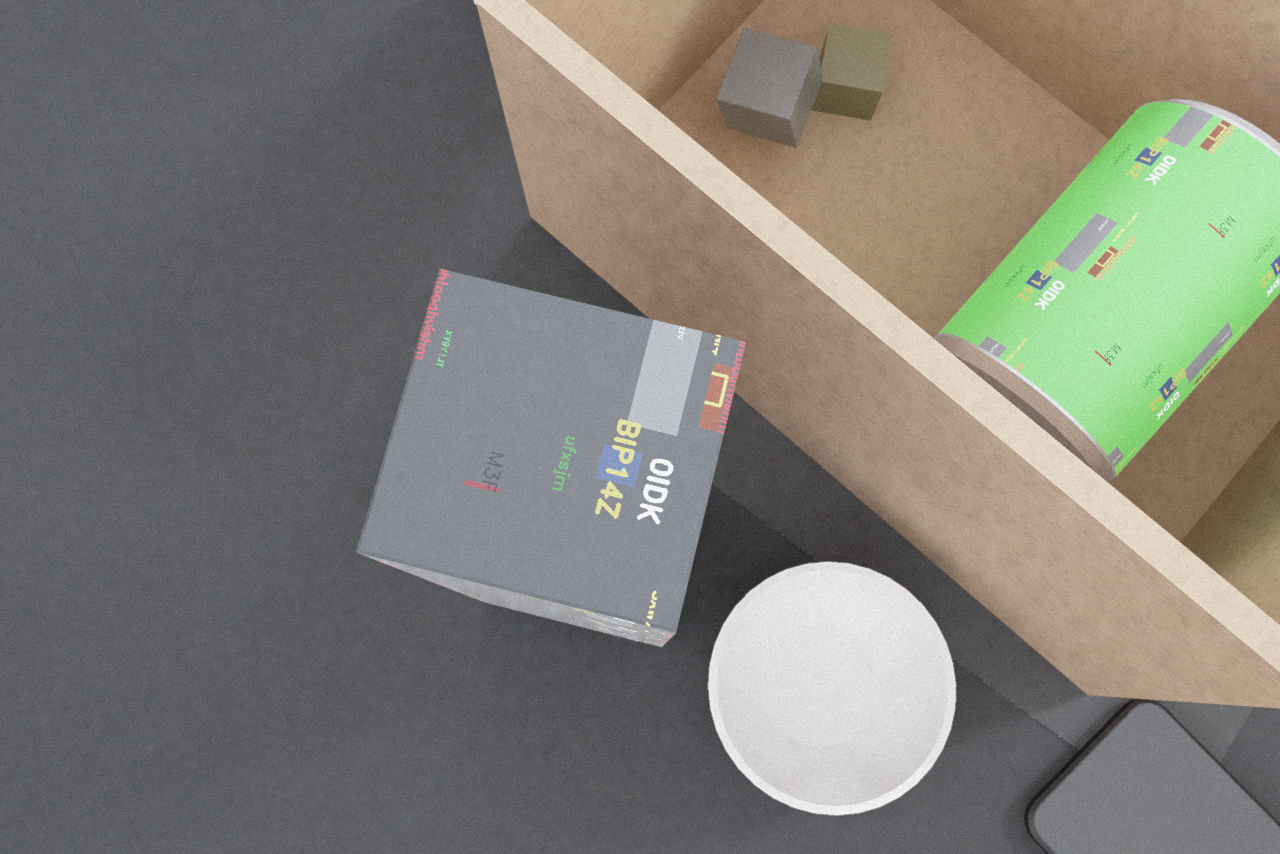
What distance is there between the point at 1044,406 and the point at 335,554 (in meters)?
0.281

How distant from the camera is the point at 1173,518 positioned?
1.596ft

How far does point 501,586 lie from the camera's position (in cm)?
26.5

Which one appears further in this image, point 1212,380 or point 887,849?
point 1212,380

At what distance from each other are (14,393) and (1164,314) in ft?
1.450

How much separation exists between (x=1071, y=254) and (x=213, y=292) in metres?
0.343

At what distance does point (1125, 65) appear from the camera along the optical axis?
18.63 inches

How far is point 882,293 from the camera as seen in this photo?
505 mm

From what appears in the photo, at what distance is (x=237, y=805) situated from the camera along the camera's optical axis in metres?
0.470

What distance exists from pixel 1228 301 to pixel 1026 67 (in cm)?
18.9

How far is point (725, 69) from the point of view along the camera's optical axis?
52.5 cm

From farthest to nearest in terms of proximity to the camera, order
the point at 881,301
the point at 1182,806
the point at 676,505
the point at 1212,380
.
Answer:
1. the point at 1212,380
2. the point at 1182,806
3. the point at 881,301
4. the point at 676,505

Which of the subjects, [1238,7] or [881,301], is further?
[1238,7]

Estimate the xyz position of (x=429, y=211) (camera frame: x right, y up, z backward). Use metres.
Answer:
(-0.090, 0.092, -0.517)

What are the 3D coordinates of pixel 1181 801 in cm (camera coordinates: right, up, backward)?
(20.7, -14.3, -46.0)

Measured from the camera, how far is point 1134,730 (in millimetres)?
465

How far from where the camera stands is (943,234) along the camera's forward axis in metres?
0.510
